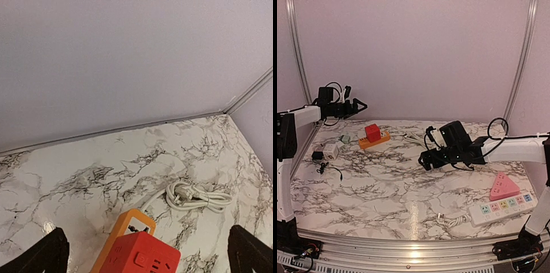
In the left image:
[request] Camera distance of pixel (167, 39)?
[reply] Pixel (167, 39) sits about 9.7 in away.
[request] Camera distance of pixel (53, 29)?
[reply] Pixel (53, 29) sits about 6.0 in away.
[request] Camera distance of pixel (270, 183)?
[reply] Pixel (270, 183) sits about 25.8 in away.
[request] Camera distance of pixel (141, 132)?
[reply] Pixel (141, 132) sits about 16.3 in away.
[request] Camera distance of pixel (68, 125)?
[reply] Pixel (68, 125) sits about 11.4 in away.
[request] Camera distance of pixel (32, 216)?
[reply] Pixel (32, 216) sits about 8.2 in away.
